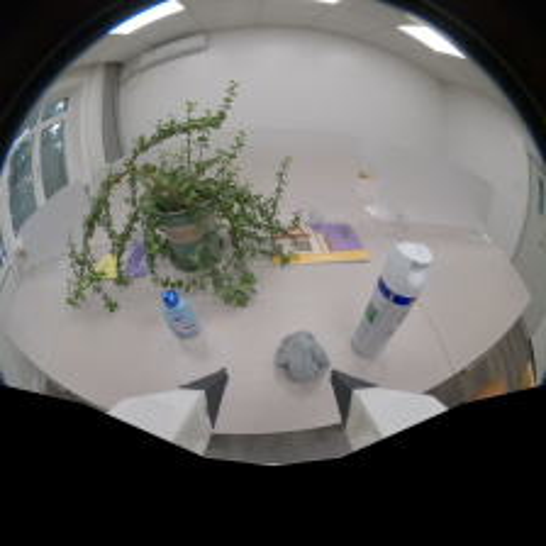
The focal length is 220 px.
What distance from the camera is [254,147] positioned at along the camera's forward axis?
1.598 ft

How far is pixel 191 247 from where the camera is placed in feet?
1.540

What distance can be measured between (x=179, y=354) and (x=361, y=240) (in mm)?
582

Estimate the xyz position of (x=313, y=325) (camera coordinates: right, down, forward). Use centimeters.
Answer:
(7.7, 9.7, 39.5)

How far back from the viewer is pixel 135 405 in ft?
0.227

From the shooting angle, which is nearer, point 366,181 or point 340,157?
point 340,157

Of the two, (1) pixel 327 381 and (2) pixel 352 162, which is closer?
(1) pixel 327 381

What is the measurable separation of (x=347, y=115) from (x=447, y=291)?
188.9 cm

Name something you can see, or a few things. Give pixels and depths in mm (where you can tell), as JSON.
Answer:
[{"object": "small blue bottle", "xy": [179, 315], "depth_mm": 326}, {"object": "white bench", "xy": [110, 347], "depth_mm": 339}, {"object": "green plant", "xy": [184, 208]}, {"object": "white spray can", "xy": [391, 301], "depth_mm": 245}]

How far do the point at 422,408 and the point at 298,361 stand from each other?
0.819 ft

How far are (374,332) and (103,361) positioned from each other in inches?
20.54

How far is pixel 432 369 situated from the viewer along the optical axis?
29.2 centimetres

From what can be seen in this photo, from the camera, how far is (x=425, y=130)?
144.2 centimetres

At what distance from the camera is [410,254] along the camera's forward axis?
0.210m

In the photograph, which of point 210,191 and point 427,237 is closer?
point 210,191

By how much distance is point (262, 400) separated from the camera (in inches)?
11.36

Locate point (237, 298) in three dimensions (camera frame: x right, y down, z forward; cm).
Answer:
(-7.0, 4.8, 41.6)

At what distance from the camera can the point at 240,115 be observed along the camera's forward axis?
1.523m
